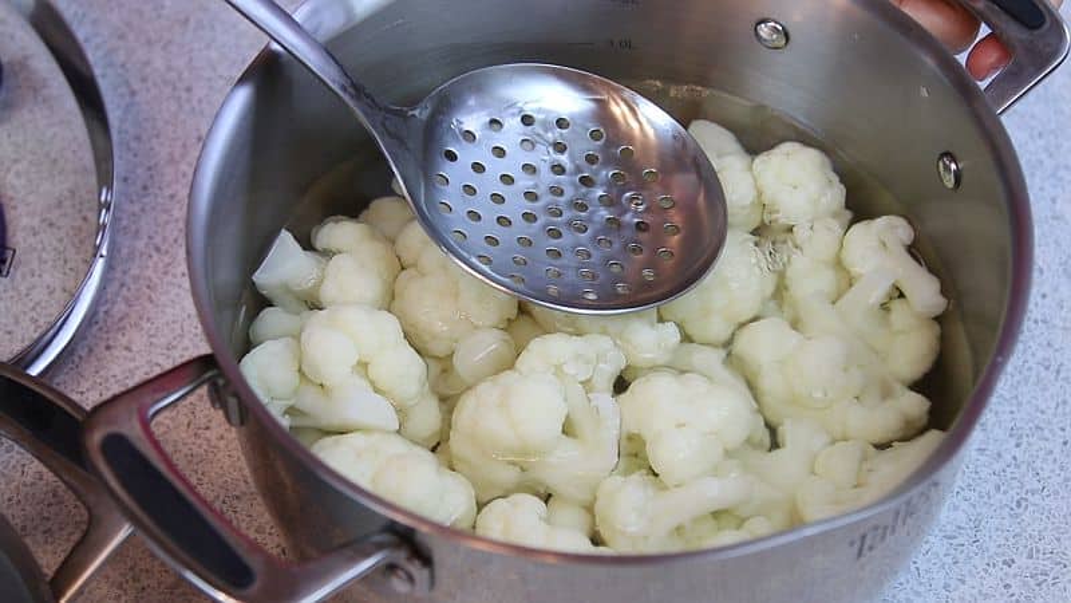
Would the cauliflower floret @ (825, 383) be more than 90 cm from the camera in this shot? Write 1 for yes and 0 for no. 0
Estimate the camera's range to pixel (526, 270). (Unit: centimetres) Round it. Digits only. 53
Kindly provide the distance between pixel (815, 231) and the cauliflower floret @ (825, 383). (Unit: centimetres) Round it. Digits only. 6
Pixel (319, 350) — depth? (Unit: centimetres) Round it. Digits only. 49
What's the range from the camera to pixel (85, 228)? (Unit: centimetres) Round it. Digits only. 58
